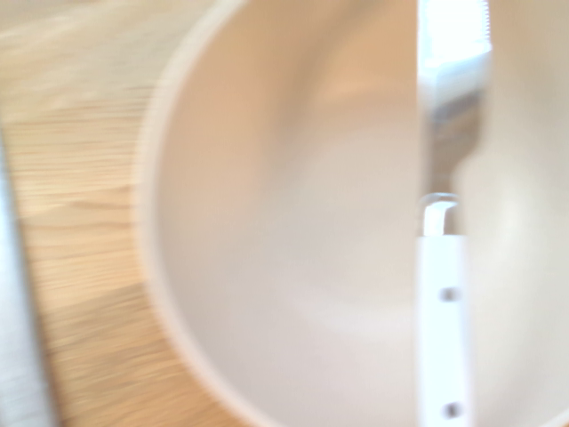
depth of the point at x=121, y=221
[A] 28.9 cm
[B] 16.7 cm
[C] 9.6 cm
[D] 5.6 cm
A
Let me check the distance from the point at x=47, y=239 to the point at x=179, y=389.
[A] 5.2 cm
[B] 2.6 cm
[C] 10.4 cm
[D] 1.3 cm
C
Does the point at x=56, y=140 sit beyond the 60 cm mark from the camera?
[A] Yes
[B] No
B
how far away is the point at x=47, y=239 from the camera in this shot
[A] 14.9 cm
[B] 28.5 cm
B
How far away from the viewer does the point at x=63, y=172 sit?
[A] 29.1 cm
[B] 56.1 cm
A
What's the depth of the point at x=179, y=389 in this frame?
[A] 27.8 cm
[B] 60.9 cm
A
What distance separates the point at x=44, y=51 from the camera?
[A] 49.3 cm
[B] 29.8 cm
B
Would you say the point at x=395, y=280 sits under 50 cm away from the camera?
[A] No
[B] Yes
B
